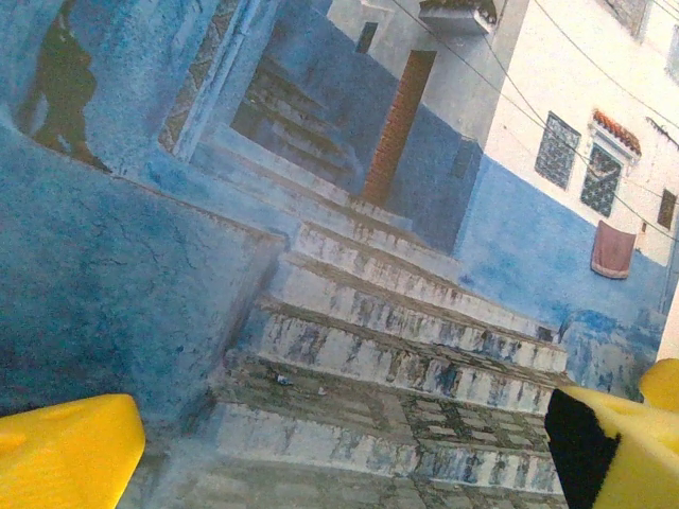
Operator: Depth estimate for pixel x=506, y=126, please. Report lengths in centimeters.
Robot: ~12.8cm
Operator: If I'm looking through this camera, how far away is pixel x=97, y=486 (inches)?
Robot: ~3.2in
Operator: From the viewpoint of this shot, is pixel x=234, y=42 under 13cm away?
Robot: Yes
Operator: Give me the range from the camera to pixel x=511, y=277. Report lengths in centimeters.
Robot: ~13.4cm
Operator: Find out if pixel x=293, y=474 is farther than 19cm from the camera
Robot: No
